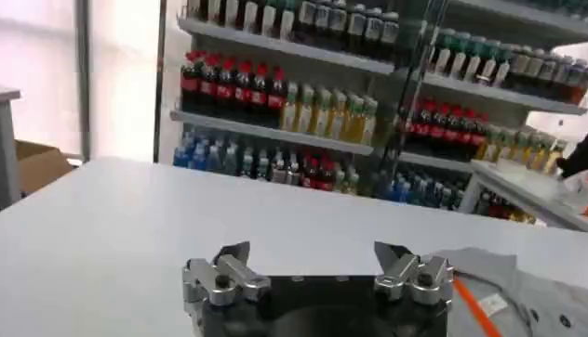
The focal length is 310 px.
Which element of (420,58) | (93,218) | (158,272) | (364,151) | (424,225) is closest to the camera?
(158,272)

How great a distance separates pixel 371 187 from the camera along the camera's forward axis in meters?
1.372

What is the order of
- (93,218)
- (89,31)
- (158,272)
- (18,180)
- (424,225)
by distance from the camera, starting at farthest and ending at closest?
(89,31) > (18,180) > (424,225) > (93,218) > (158,272)

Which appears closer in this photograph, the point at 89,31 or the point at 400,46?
the point at 400,46

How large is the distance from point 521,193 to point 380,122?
0.592 meters

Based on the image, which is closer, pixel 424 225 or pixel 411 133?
pixel 424 225

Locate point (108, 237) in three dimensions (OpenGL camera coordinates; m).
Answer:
(-0.222, -0.082, -0.365)

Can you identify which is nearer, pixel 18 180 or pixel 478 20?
pixel 18 180

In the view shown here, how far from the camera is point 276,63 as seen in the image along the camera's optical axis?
61.49 inches

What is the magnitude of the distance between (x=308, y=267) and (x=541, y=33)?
1.786 m

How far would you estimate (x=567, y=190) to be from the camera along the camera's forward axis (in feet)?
3.090

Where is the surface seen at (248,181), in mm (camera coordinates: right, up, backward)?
(-88, -25, -598)

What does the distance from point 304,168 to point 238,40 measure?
0.617 metres

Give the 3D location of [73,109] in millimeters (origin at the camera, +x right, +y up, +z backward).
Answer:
(-1339, 362, -1867)

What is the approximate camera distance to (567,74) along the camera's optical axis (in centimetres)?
139.3

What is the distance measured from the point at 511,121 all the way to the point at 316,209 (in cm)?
177.4

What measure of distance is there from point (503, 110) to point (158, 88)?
1821mm

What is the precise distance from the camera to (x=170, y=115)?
1280 millimetres

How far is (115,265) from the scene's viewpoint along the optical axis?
12.84 inches

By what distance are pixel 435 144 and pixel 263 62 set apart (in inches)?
36.16

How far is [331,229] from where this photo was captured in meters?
0.491

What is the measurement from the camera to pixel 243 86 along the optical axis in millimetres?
1284

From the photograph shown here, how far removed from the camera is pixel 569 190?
923 mm
